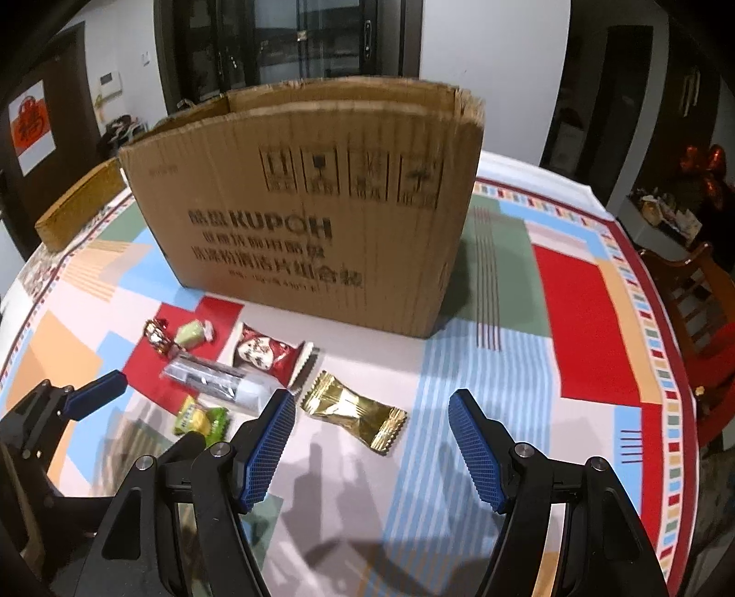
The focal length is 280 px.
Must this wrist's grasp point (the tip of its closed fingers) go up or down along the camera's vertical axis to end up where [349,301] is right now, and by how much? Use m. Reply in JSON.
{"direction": "up", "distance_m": 0.046}

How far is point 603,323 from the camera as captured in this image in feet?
0.687

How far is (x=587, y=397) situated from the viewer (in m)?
0.165

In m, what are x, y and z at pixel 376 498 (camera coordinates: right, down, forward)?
(0.003, 0.102, 0.135)

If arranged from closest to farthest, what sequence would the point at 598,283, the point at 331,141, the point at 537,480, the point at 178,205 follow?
the point at 537,480 < the point at 331,141 < the point at 178,205 < the point at 598,283

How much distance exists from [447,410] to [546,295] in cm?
15.3

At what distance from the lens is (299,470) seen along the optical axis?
14.4 centimetres

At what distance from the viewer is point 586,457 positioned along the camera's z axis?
137 millimetres

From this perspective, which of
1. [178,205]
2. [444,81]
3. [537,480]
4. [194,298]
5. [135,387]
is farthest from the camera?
[444,81]

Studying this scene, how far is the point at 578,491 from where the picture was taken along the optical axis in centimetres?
6.0

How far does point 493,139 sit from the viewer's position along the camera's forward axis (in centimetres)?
98.0

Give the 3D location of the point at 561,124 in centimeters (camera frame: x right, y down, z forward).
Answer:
(204.7, -207.3, 201.5)

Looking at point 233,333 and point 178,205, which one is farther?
point 233,333

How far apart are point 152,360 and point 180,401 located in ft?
0.177

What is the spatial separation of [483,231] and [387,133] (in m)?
0.231

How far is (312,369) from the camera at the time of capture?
183 millimetres

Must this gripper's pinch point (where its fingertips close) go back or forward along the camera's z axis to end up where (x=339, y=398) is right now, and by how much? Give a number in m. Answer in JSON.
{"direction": "forward", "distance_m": 0.036}

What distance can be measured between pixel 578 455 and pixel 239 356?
244 millimetres

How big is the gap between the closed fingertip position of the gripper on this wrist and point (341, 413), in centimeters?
4.3

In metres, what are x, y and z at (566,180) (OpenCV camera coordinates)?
(0.394, -0.274, 0.425)

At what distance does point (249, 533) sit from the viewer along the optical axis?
0.382ft

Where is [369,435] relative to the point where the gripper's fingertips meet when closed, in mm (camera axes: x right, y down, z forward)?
(-3, 32, 24)

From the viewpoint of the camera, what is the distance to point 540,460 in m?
0.068

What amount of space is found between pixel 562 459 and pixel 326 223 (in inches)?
8.13

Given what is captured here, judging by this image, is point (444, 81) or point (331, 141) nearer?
point (331, 141)

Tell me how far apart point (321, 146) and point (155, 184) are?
0.126 m

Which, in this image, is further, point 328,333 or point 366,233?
point 328,333
